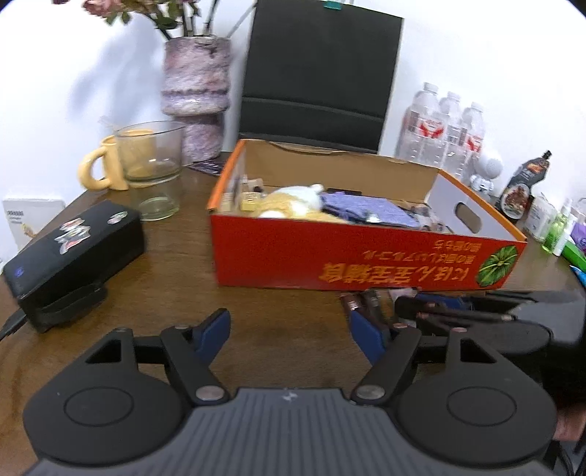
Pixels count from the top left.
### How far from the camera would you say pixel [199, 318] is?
It's 8 inches away.

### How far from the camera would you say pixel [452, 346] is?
It's 3 inches away.

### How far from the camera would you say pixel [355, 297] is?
It's 9 inches away.

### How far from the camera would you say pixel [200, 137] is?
It's 18 inches away.

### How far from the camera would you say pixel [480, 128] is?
It's 19 inches away.

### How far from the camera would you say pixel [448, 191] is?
It's 15 inches away.

